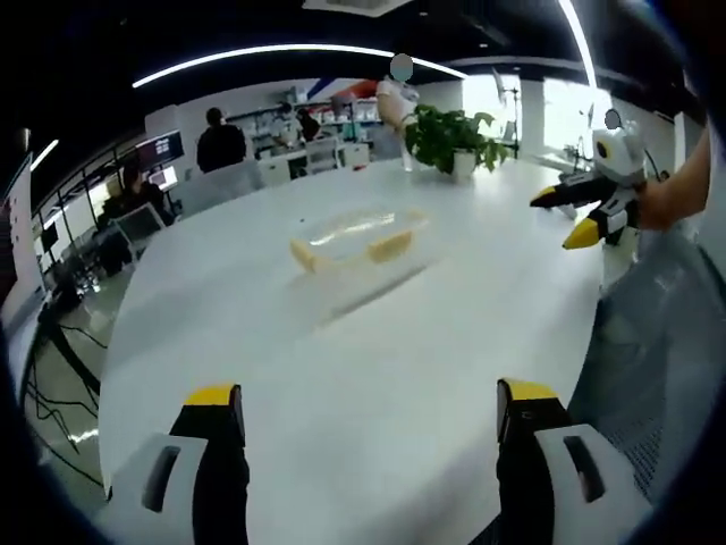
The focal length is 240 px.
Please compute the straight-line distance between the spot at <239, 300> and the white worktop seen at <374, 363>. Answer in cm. 22.6
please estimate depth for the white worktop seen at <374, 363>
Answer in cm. 22.3
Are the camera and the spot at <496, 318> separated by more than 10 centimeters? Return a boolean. true
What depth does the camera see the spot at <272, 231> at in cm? 53.7
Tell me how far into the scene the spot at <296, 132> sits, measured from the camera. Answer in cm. 368.0
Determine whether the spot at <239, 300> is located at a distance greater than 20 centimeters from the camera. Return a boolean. true
